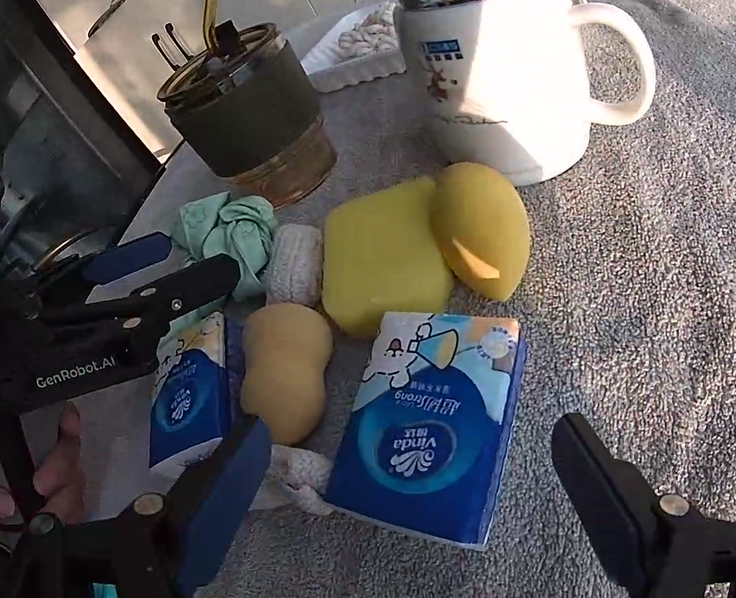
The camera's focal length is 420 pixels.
Operator: For the log: distance between the rounded yellow sponge at (481, 228) and the grey knit roll at (295, 263) (mm)? Use a full sentence.
Robot: The distance separating the rounded yellow sponge at (481, 228) and the grey knit roll at (295, 263) is roughly 95 mm.
Operator: does the camera sit more than 400 mm from the tan gourd-shaped sponge at (285, 373)
Robot: No
Operator: Kindly provide the distance between the tan gourd-shaped sponge at (285, 373) and the yellow block sponge at (381, 263). (Unit: mm) Reply in plain English.
Robot: Straight-line distance, the tan gourd-shaped sponge at (285, 373) to the yellow block sponge at (381, 263): 59 mm.
Operator: Which one is more in the foreground, the yellow block sponge at (381, 263) or the spot at (339, 1)? Use a full sentence.
Robot: In the depth comparison of the yellow block sponge at (381, 263) and the spot at (339, 1), the closer one is the yellow block sponge at (381, 263).
Operator: Next, the distance between the spot at (620, 195) and the spot at (591, 133). (Unit: mm) Use a full sentence.
Robot: The spot at (620, 195) and the spot at (591, 133) sit about 57 mm from each other.
Operator: farther from camera: the grey knit roll at (295, 263) than the rounded yellow sponge at (481, 228)?
Robot: Yes
Operator: the depth at the spot at (715, 419) (mm)? Use a full sentence.
Robot: The spot at (715, 419) appears at a camera distance of 103 mm.
Operator: Let me know the depth of the spot at (591, 133). (Unit: mm) Use a full sentence.
Robot: The distance between the camera and the spot at (591, 133) comes out to 201 mm.
